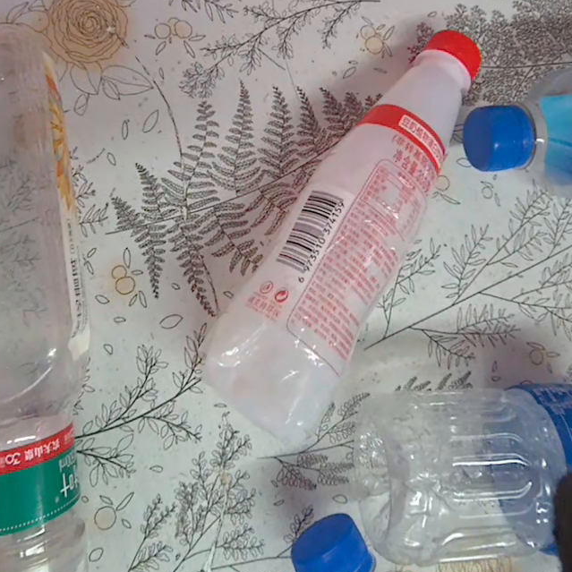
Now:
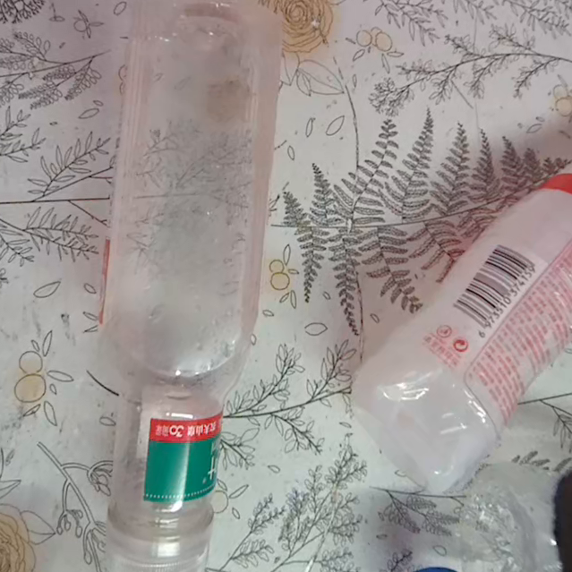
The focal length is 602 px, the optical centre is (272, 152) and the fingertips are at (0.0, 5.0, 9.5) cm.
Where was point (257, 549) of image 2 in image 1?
[155, 552]
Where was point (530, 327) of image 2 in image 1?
[347, 259]
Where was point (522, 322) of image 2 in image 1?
[339, 257]
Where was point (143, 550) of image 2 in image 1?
out of view
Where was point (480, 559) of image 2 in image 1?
[371, 495]
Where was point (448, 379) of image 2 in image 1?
[273, 332]
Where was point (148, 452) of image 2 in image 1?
out of view
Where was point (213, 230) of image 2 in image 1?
[44, 254]
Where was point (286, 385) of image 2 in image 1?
[152, 384]
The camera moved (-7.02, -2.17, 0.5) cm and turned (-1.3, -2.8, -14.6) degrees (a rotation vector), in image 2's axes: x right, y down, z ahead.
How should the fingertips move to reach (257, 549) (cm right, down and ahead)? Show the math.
Same point in image 1: (155, 552)
Lens distortion: small
Without the rotation = (155, 552) rotated by (1.3, 2.8, 14.6) degrees = (94, 491)
Shift in x = 94 − 257 = -163 px
Pixels from centre = 94 − 272 = -178 px
Depth = (focal length × move right − pixels from centre × move ahead) ÷ shift = (602 × (-7.02) − (-178) × 0.5) ÷ (-163) = (-4226.04 − (-89)) ÷ (-163) = -4137.04 ÷ (-163) = 25.4 cm
Right of the camera ≈ -0.6 cm
Down from the camera ≈ 15.6 cm
Offset = (right, down, depth) − fingertips = (-0.6, 15.6, 25.4) − (0.0, 5.0, 9.5) = (-0.6, 10.6, 15.9) cm
If I closed now, would that point be between the fingertips? no
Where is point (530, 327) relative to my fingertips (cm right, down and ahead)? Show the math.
Same point in image 1: (347, 259)
Lens distortion: small
Without the rotation = (347, 259) rotated by (1.3, 2.8, 14.6) degrees = (349, 265)
Shift in x = 349 − 530 = -181 px
Pixels from centre = 349 − 272 = 77 px
Depth = (focal length × move right − pixels from centre × move ahead) ÷ shift = (602 × (-7.02) − 77 × 0.5) ÷ (-181) = (-4226.04 − 38.5) ÷ (-181) = -4264.54 ÷ (-181) = 23.6 cm
Right of the camera ≈ 10.1 cm
Down from the camera ≈ 6.4 cm
Offset = (right, down, depth) − fingertips = (10.1, 6.4, 23.6) − (0.0, 5.0, 9.5) = (10.1, 1.4, 14.1) cm
If I closed now, would that point be between the fingertips? no
